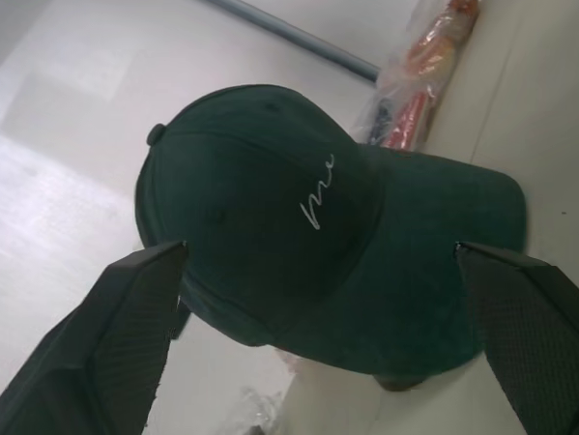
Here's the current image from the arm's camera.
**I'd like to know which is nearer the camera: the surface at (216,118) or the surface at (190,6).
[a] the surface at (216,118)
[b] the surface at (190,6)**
a

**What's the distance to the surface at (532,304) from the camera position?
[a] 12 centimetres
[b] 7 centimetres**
b

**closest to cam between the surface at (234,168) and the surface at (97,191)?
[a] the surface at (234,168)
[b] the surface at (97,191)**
a

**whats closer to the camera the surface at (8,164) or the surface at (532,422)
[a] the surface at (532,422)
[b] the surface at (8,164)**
a

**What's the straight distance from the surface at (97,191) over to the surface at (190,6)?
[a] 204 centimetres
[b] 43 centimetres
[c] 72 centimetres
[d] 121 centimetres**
b

